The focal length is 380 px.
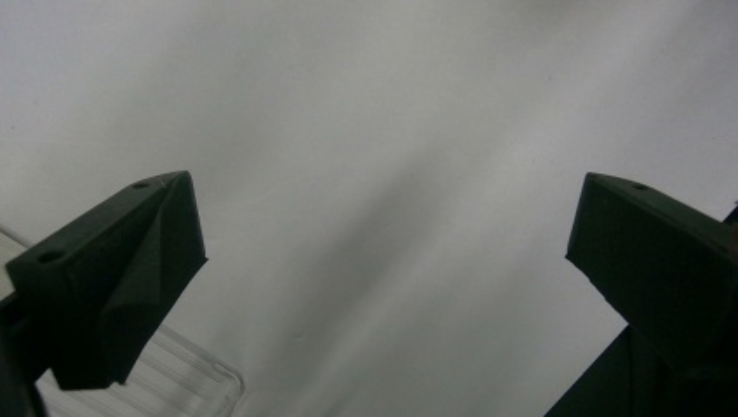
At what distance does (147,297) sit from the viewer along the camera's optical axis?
0.228 ft

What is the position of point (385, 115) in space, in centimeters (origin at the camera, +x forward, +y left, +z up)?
(15.1, -0.7, 3.7)

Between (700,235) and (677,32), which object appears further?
(677,32)

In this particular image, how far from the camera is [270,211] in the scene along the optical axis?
155mm

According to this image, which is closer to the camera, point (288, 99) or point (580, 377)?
point (288, 99)

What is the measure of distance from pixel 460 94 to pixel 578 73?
0.05 meters

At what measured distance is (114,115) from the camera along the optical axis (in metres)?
0.15

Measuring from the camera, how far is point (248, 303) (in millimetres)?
159

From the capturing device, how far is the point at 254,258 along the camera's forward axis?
157 mm

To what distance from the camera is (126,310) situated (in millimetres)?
64

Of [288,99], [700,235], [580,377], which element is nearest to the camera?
[700,235]

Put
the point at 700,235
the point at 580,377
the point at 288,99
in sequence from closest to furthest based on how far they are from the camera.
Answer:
the point at 700,235
the point at 288,99
the point at 580,377

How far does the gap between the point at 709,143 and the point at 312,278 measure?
17.7 centimetres

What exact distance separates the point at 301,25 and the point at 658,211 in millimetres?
131

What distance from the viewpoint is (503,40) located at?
14.9 cm

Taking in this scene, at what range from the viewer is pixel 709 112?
6.13 inches

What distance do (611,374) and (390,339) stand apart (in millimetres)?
103

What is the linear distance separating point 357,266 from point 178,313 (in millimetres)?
79

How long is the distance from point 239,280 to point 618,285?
13.4cm

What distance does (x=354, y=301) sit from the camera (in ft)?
0.53

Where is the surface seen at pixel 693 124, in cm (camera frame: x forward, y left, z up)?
(15.6, -13.6, 3.5)

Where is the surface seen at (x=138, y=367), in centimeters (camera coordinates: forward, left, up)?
(16.0, 9.8, -6.9)

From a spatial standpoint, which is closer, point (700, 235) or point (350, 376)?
point (700, 235)
